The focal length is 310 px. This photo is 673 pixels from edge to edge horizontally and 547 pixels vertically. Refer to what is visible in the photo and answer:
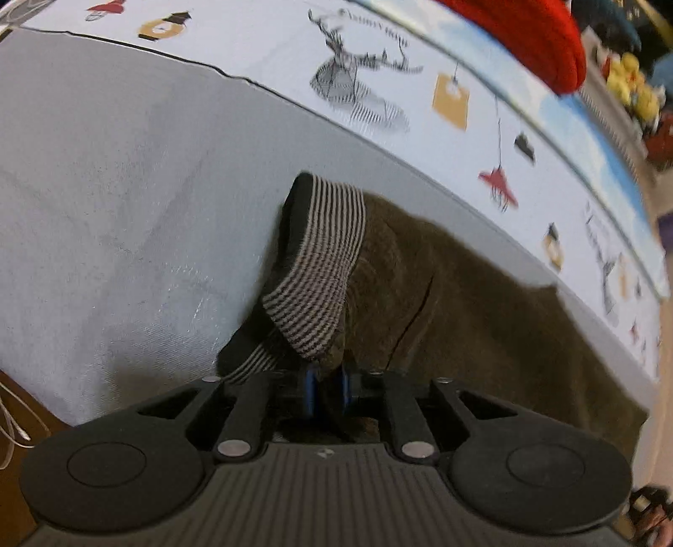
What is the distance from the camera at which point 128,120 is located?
0.216m

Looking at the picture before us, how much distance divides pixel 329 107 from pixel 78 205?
258mm

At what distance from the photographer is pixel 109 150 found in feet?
0.674

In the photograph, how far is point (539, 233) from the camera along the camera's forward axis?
37.8 centimetres

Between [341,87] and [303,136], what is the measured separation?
99 mm

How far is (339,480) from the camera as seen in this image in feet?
0.169

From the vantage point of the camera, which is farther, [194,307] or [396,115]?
[396,115]

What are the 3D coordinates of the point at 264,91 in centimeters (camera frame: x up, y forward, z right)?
(19.2, 27.1, -6.4)

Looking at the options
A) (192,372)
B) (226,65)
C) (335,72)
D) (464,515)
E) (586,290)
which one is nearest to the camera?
(464,515)

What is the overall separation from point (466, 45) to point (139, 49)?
594 millimetres

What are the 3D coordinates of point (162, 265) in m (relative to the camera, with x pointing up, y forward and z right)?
(0.011, 0.205, -0.121)

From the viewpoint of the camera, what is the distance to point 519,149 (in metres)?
0.420

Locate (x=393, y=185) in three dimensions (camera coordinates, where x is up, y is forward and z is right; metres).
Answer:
(0.095, 0.295, 0.064)

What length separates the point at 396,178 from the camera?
0.299m

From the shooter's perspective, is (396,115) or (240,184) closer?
(240,184)

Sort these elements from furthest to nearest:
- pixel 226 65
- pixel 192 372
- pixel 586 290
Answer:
pixel 586 290
pixel 226 65
pixel 192 372

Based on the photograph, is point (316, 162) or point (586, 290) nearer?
point (316, 162)

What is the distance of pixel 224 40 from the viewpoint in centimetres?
27.2

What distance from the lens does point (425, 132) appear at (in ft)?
1.102

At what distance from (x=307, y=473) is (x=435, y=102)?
445 mm

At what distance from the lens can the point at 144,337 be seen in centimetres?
19.0

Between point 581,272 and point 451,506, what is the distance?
0.556m

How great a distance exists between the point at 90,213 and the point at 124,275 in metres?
0.064
